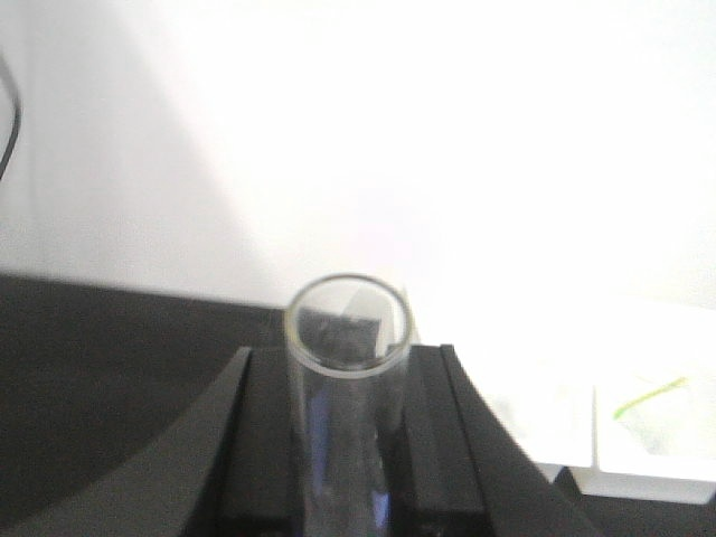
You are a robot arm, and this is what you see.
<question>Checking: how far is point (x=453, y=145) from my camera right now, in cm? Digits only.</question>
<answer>66.6</answer>
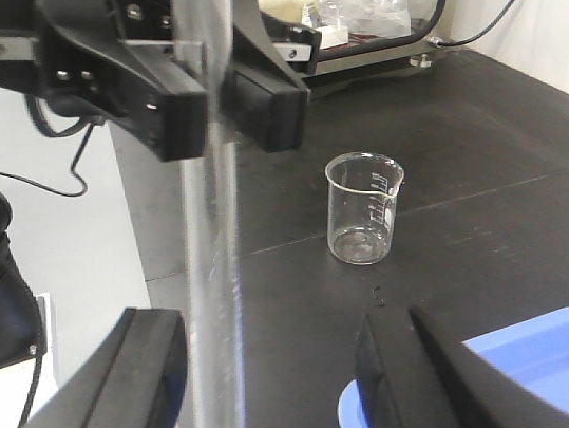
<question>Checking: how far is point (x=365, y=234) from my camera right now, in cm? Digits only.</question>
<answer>54.3</answer>
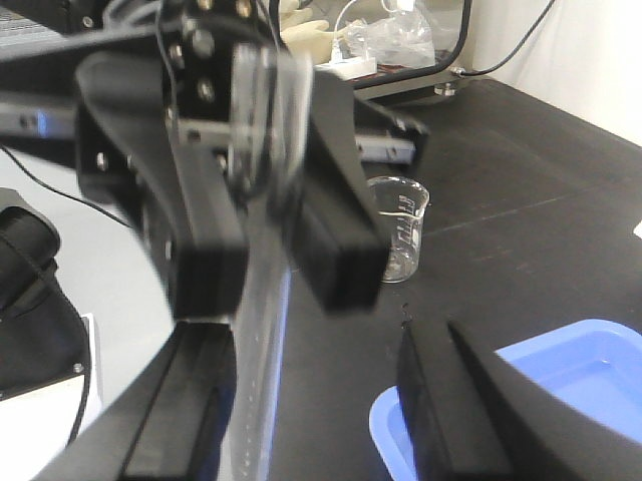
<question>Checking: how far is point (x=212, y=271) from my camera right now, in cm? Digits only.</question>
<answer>9.1</answer>
